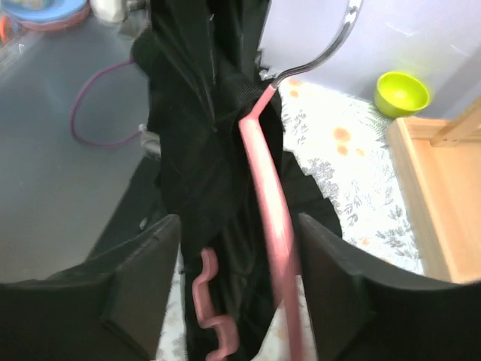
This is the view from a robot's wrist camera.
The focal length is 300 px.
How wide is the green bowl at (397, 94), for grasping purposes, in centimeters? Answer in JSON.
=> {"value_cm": 11.3}
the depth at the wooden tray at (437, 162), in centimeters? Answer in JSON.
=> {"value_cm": 59.6}
